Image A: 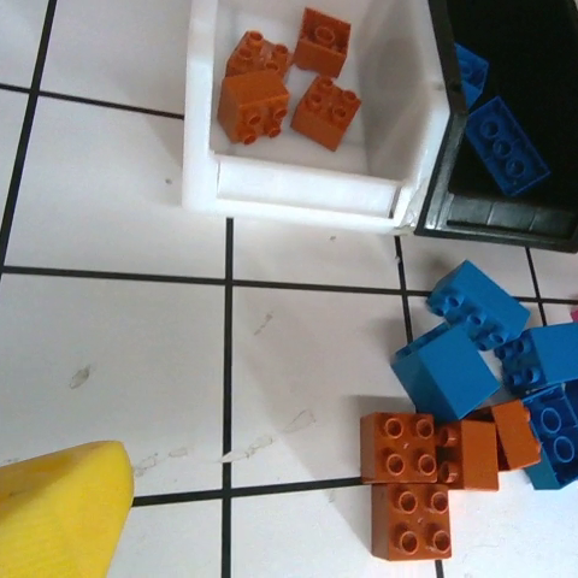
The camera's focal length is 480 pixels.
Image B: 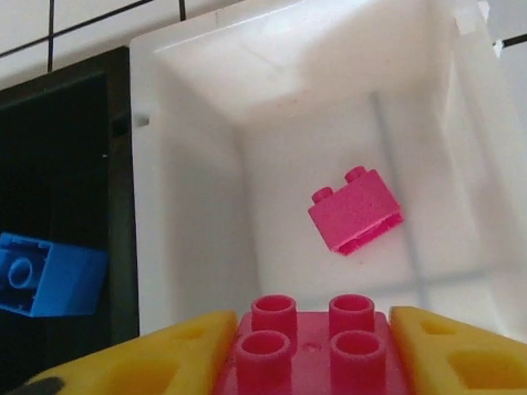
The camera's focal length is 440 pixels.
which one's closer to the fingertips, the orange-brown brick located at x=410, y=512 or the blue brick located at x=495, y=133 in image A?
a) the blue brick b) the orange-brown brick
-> b
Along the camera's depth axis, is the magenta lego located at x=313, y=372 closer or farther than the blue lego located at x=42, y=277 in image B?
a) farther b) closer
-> b
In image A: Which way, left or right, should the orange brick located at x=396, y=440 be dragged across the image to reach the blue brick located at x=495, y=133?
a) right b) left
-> a
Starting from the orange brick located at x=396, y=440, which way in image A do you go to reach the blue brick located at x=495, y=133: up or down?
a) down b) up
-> b
